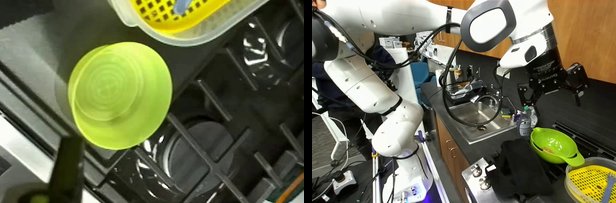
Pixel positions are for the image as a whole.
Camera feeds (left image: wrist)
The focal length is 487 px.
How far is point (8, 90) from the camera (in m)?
0.516
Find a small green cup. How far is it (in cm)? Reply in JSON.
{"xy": [120, 95], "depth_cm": 56.7}
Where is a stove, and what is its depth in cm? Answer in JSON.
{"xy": [198, 153], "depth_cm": 69.1}
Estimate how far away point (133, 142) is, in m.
0.558
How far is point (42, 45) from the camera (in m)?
0.517
